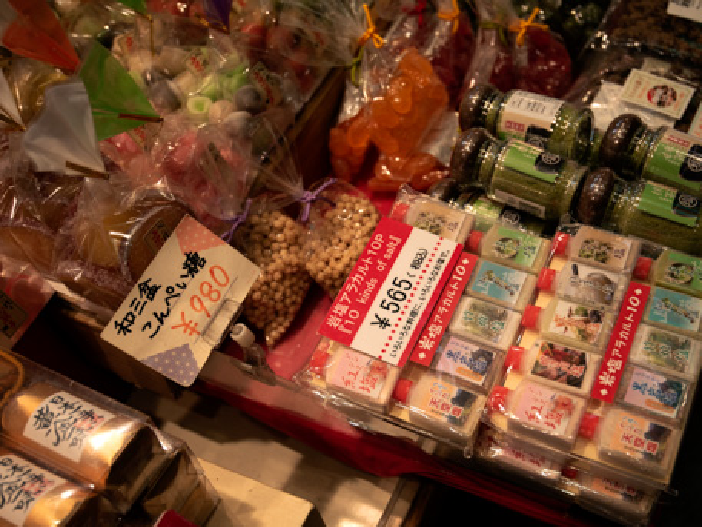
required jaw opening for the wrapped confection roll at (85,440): 44 mm
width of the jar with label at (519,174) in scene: 50 mm
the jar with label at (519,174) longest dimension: 126 mm
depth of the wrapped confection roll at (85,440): 531 mm
